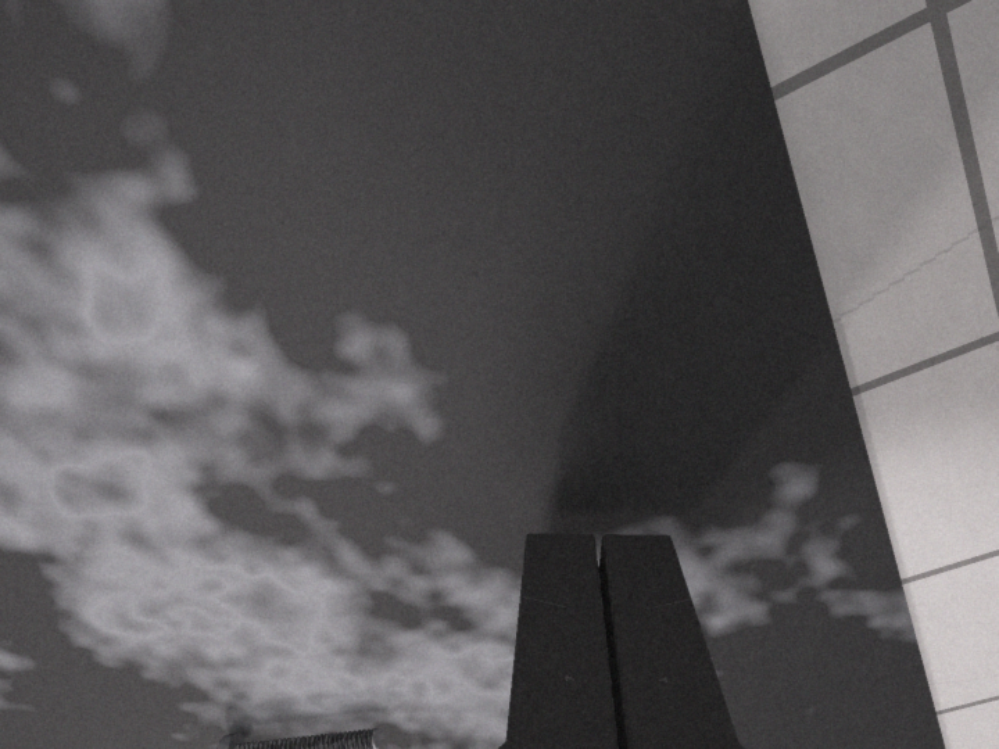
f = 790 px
Q: So if I just push forward from here, do I pass within 2 centimeters of the bolt? Yes or no?
A: no
Q: Tell me how much farther the gripper must advance to line up with point (228,721). I need it in cm.
A: 0.6 centimeters
Q: Is the pointing axis of your fingers within 4 centimeters of point (228,721)? Yes or no?
A: no
Q: is point (869,427) left of the jaws
Yes or no?
A: no
Q: Work out how far left or right point (158,735) is from the claw. I need it in cm.
A: left by 6.3 centimeters
